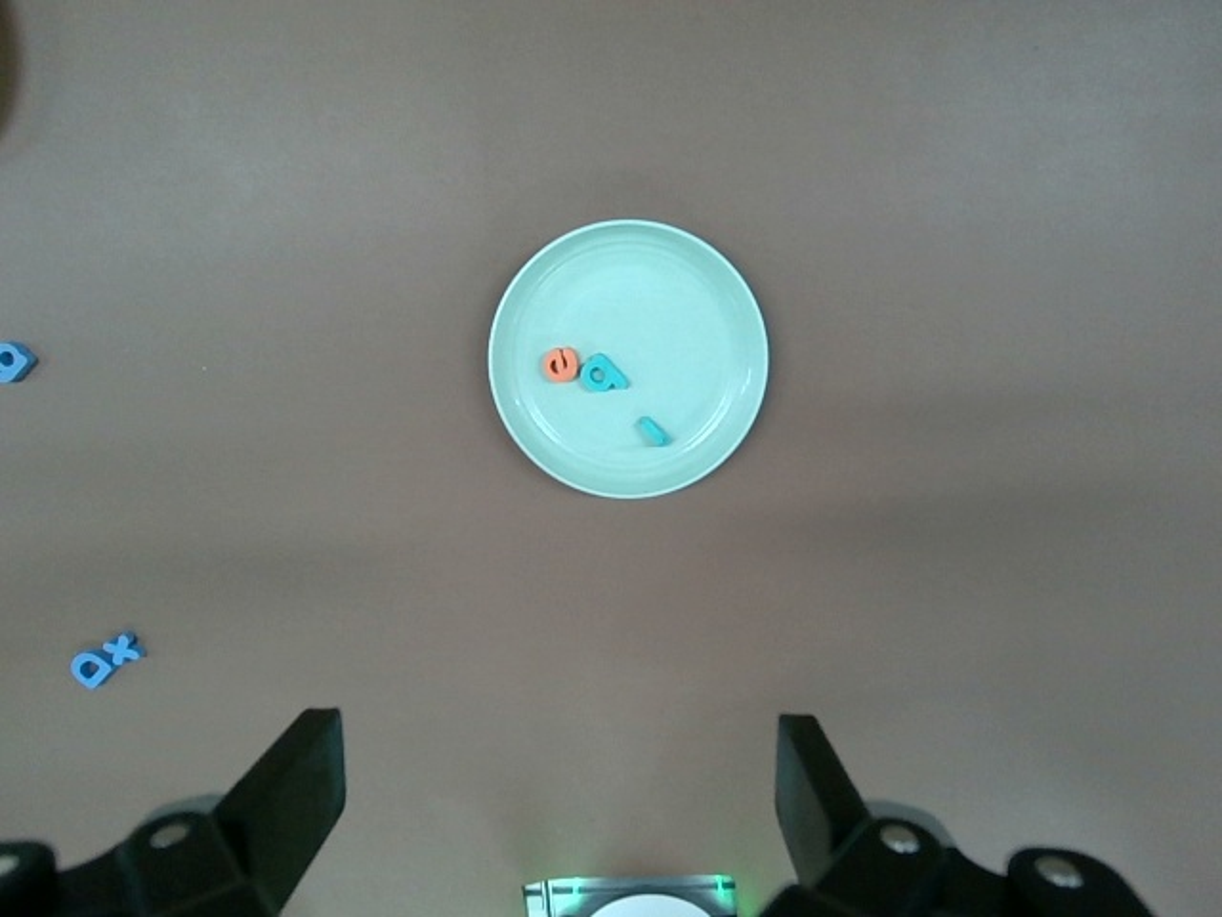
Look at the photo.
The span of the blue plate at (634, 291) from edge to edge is 19.7cm.
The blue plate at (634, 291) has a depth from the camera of 53.2cm.
